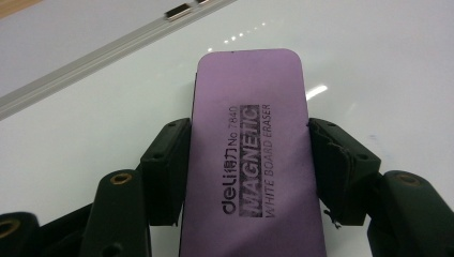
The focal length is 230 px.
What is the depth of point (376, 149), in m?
0.12
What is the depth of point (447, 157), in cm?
11.3
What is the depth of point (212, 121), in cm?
9.3
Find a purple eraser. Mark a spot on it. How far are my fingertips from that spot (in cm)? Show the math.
Where the fingertips would meet: at (246, 144), depth ~ 11.4 cm
Purple eraser: at (251, 215), depth ~ 7.7 cm
Ahead = object depth - fingertip depth = 7.7 - 11.4 = -3.7 cm
Right of the fingertips ~ -0.2 cm
Down from the fingertips ~ 2.1 cm
Straight-line distance = sqrt(ahead**2 + right**2 + down**2) = sqrt((-3.7)**2 + (-0.2)**2 + 2.1**2) = 4.3 cm
